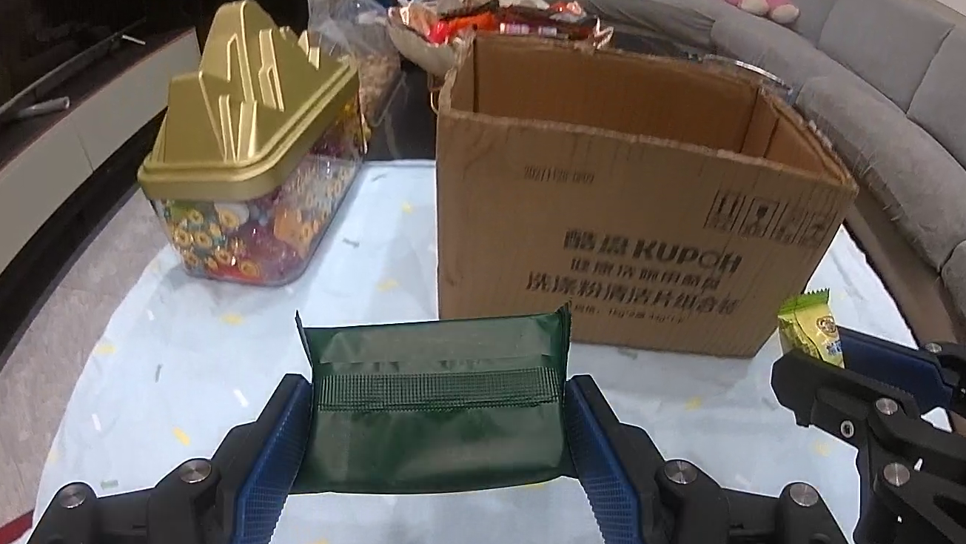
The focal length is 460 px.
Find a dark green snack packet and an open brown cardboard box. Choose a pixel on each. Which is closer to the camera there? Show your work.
Dark green snack packet: pixel (434, 407), depth ≈ 10.8 cm
Open brown cardboard box: pixel (627, 221), depth ≈ 21.0 cm
Depths: 10.8 < 21.0
Closer to the camera: dark green snack packet
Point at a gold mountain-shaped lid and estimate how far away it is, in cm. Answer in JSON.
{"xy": [253, 147], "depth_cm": 26.8}
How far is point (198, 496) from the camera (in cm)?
6.5
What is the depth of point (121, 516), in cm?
6.0
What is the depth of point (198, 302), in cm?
31.3
